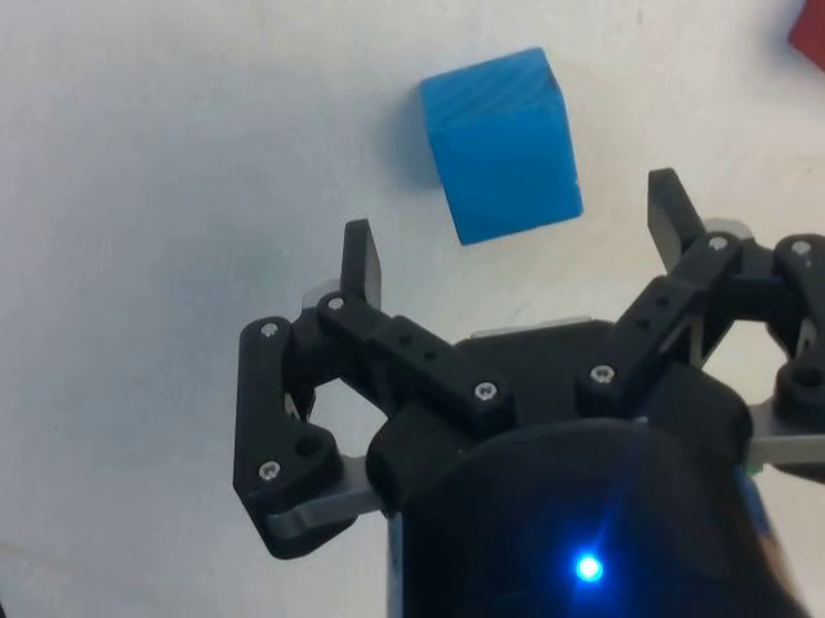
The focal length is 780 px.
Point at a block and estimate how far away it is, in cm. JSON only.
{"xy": [496, 125], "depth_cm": 26.9}
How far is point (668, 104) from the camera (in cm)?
32.5
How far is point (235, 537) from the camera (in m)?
0.50
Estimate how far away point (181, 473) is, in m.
0.46
